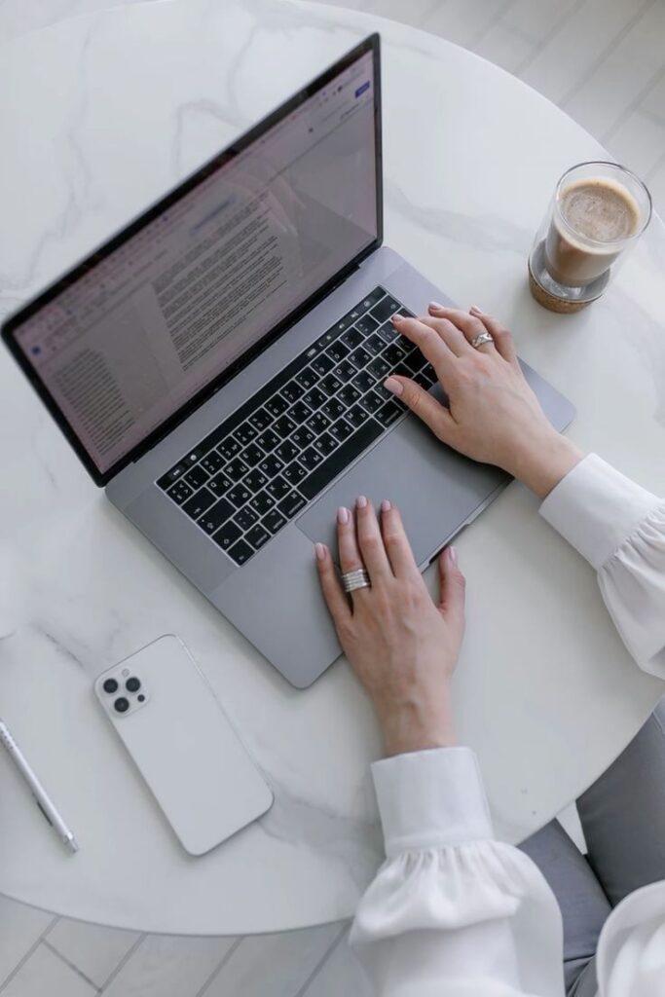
Find the distance between the surface at <278, 434> and the camera.
a) 112.4 centimeters b) 51.8 centimeters
a) 112.4 centimeters
From this vantage point, how far off is the white smartphone?
a) 212.1 centimeters b) 104.5 centimeters c) 51.5 centimeters
b) 104.5 centimeters
How far is the surface at <245, 537> from me, looking through this camera?
a) 40.4 centimeters b) 109.3 centimeters c) 66.5 centimeters d) 24.6 centimeters
b) 109.3 centimeters
